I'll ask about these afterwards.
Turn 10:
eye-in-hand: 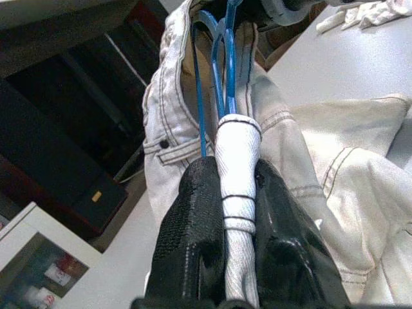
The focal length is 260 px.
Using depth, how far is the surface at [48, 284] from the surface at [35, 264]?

around 8.8 centimetres

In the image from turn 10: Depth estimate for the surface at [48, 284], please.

around 90.3 centimetres

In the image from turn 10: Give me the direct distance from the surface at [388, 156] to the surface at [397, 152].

around 0.7 centimetres

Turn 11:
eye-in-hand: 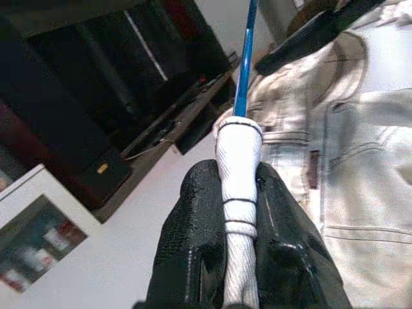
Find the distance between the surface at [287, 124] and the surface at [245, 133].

around 20.3 centimetres

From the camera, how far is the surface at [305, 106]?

around 27.1 centimetres

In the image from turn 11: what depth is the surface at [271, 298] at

around 5.9 centimetres

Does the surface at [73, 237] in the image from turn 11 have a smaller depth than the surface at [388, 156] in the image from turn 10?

no

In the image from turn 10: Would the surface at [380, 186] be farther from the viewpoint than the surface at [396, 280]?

yes

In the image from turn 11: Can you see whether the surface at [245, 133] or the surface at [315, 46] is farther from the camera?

the surface at [315, 46]

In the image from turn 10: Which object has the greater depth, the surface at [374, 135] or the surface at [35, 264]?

the surface at [35, 264]

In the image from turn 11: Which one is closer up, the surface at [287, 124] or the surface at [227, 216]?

the surface at [227, 216]

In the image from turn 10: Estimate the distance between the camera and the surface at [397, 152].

around 24.4 centimetres

